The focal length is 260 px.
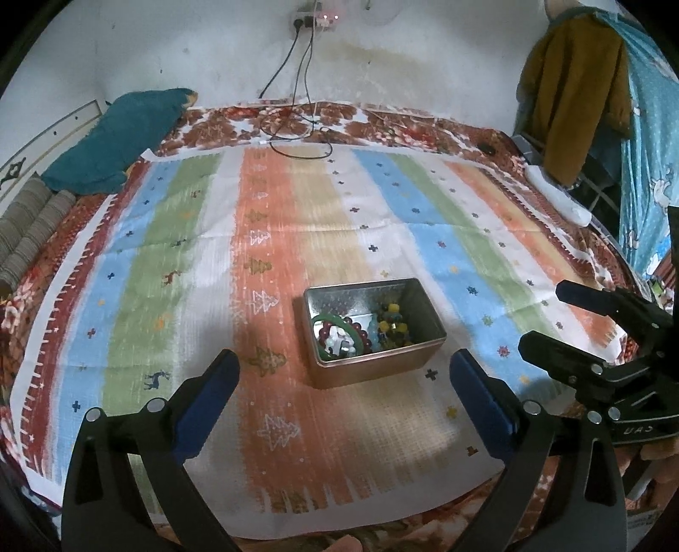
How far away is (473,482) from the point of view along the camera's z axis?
19.0 centimetres

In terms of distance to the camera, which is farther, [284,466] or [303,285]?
[303,285]

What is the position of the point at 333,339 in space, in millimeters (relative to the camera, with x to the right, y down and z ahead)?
(-12, 70, 304)

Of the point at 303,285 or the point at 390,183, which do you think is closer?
the point at 303,285

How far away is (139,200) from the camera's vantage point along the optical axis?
439mm

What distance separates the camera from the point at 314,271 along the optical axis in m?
0.38

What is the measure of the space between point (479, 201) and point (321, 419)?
690 mm

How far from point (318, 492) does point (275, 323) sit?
0.652 ft

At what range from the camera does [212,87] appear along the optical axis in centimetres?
73.0

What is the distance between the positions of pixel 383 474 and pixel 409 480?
0.089 feet

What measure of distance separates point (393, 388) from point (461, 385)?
196mm

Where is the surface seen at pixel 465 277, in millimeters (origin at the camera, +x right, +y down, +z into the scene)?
(212, -6, 423)

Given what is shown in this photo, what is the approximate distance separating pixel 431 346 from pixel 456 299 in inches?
6.17

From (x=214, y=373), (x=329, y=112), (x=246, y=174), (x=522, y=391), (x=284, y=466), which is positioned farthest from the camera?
(x=329, y=112)

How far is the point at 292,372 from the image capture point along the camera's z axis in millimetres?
268

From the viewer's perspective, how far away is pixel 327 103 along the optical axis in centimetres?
87.6

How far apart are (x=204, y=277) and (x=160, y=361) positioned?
0.14 meters

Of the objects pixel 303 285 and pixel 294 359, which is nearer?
pixel 294 359

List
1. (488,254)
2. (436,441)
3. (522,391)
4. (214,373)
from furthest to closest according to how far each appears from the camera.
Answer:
(488,254), (522,391), (436,441), (214,373)

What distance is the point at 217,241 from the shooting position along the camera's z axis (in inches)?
15.14

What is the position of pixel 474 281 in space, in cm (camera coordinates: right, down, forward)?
(22.8, 0.3, 41.7)

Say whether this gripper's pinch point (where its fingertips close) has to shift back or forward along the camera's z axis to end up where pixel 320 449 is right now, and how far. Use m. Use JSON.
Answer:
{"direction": "forward", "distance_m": 0.084}

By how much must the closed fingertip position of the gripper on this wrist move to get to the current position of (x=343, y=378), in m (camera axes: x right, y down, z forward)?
(-0.001, 0.065, 0.122)

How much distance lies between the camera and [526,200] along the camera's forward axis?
77.7cm

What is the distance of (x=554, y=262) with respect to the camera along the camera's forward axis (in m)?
0.52

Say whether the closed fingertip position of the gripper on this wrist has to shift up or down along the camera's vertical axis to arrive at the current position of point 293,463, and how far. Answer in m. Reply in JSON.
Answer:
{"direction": "down", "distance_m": 0.139}

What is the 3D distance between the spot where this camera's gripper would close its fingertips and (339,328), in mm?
190
